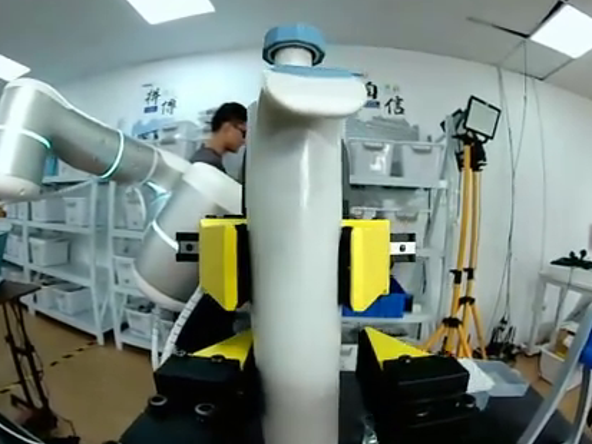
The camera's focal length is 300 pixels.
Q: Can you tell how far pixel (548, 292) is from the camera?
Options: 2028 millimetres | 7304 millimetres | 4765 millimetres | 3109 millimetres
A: 2028 millimetres
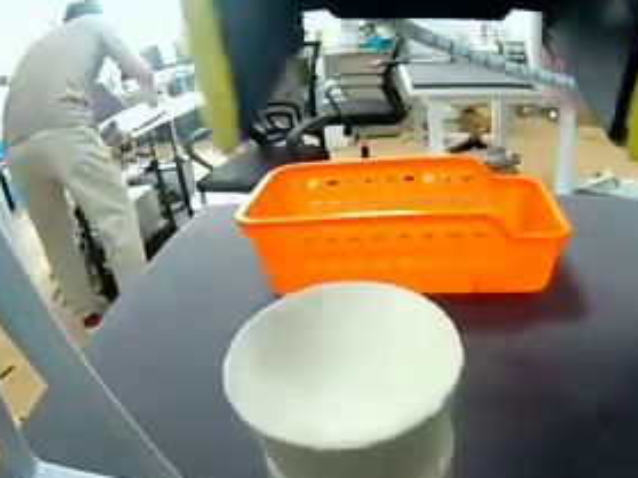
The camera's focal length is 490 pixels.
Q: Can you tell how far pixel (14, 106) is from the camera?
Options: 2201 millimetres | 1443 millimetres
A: 1443 millimetres
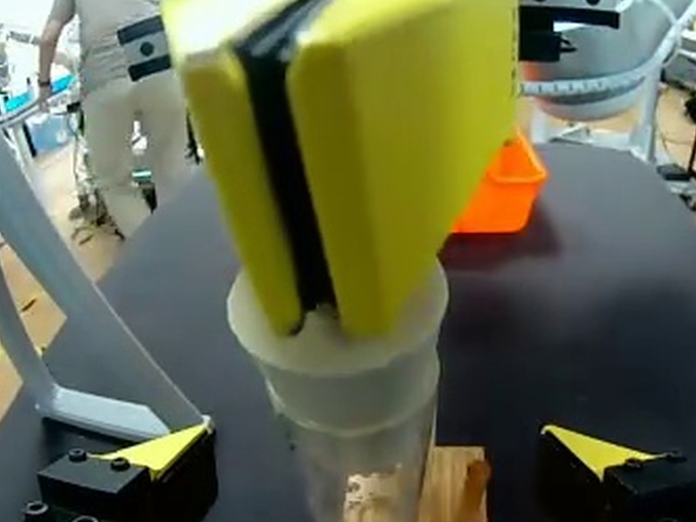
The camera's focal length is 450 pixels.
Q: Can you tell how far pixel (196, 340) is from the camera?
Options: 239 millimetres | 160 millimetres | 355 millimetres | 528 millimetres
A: 355 millimetres
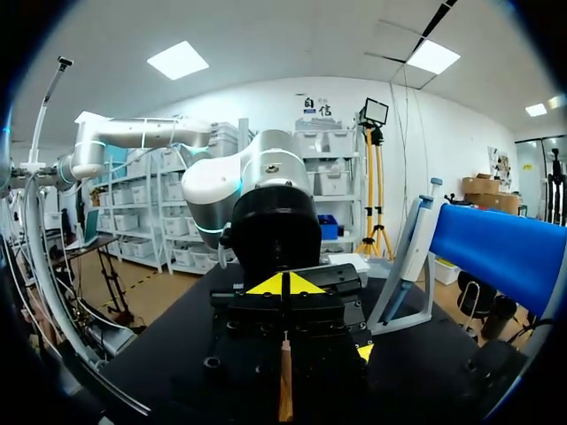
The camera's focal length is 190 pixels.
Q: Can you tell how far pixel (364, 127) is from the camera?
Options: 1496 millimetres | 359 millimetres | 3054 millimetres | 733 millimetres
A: 1496 millimetres
